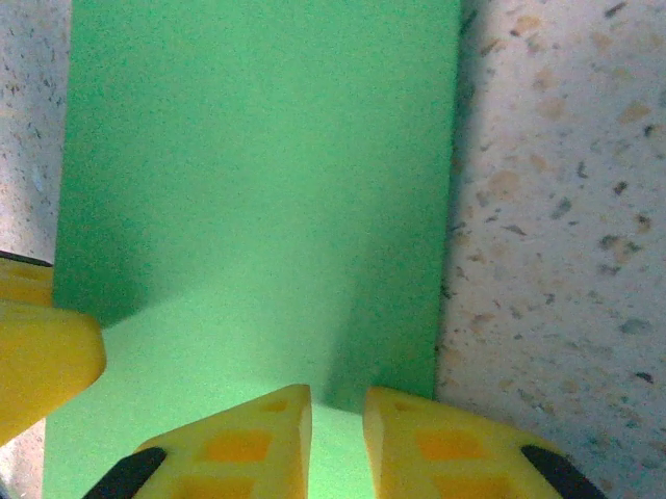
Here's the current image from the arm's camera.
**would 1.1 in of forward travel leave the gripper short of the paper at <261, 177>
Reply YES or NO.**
NO

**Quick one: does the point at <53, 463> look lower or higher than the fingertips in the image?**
lower

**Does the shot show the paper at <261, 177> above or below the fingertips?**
above

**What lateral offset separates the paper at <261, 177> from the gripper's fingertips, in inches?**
0.7 in to the left

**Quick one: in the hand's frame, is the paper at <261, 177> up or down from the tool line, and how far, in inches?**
1.9 in up

